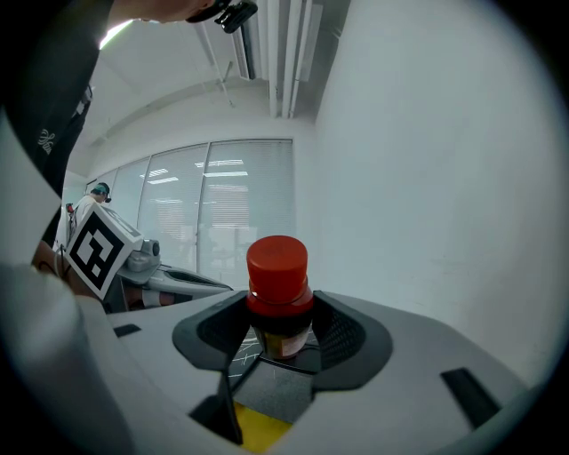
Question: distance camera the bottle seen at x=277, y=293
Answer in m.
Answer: 0.072 m

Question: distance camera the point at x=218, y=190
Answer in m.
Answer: 1.412 m

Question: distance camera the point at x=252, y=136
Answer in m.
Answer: 1.448 m

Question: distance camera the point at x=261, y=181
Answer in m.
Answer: 1.436 m

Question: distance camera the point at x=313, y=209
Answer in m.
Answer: 1.381 m

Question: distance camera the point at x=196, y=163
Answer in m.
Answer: 1.419 m

